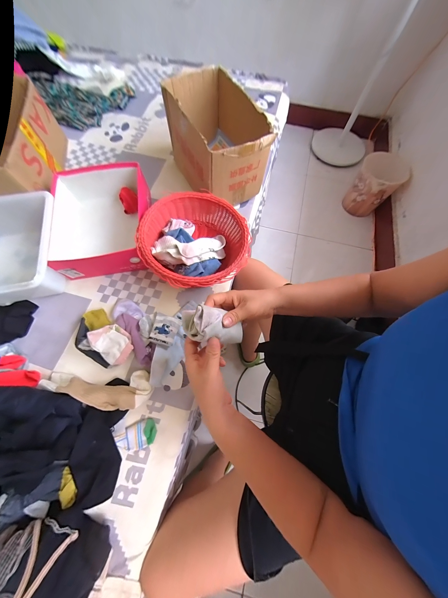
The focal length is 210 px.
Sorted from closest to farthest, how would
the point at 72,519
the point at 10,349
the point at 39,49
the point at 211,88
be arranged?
the point at 72,519 < the point at 10,349 < the point at 211,88 < the point at 39,49

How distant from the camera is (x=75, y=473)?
16.08 inches

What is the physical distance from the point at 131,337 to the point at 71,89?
3.644ft

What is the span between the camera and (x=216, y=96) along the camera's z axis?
2.118ft

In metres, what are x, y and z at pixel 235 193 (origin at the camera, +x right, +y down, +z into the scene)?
(0.035, -0.317, 0.625)

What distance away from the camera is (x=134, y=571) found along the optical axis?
38.0 cm

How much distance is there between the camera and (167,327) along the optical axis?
1.695ft

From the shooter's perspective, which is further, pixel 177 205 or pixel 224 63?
pixel 224 63

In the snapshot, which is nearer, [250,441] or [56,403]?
[250,441]

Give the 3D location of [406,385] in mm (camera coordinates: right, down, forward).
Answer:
(197, 94, 224)

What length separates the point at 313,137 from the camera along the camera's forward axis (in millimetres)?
1384

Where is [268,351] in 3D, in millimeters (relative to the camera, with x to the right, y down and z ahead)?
(110, 128, 508)

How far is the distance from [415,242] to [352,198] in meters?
0.419

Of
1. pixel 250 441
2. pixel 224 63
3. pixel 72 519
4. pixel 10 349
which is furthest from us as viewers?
pixel 224 63

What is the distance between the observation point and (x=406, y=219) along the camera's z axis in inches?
39.72

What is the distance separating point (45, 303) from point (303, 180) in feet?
5.080

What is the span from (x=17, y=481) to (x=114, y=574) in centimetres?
24.1

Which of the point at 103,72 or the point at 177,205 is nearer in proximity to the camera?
the point at 177,205

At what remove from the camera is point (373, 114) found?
133.0 cm

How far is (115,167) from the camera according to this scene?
619 millimetres

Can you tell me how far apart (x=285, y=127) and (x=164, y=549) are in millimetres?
1994

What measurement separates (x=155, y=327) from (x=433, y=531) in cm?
49.9

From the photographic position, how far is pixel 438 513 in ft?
0.513
